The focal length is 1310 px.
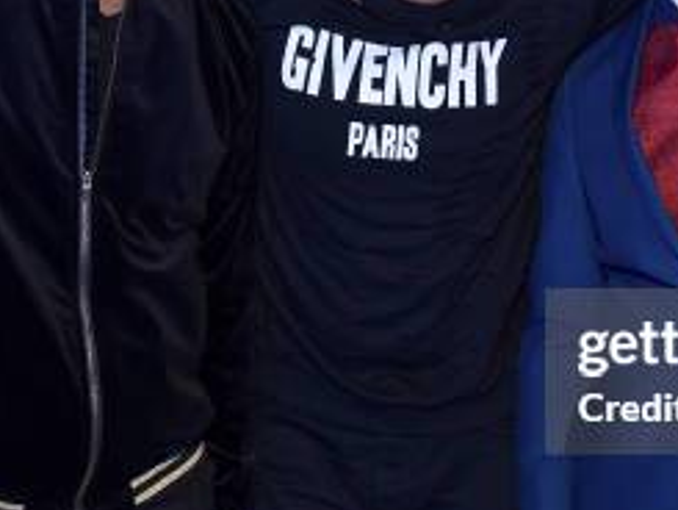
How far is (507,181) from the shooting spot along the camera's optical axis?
2665 mm

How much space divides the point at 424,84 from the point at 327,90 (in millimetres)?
195

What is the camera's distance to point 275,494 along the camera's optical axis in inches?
109

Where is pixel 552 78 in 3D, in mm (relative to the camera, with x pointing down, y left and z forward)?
(-365, -443, 2691)

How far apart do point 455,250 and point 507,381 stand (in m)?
0.32

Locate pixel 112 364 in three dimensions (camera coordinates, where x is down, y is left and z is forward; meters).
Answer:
(0.19, 0.41, 2.38)

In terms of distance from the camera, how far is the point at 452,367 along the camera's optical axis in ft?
8.72

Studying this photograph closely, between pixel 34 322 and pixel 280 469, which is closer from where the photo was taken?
pixel 34 322

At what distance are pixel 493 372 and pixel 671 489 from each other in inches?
17.8

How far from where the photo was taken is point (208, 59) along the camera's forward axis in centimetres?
248

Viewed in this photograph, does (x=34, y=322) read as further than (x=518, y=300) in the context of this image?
No

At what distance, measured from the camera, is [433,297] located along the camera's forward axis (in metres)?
2.62

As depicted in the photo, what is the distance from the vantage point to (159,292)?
2.42 m

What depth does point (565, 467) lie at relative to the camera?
101 inches

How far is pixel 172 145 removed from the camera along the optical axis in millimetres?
2404

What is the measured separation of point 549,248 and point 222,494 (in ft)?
2.69

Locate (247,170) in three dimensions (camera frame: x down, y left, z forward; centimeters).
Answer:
(-17, 18, 262)

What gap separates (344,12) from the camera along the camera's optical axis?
266 centimetres

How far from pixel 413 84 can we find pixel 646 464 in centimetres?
86

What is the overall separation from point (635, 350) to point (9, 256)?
1.16m
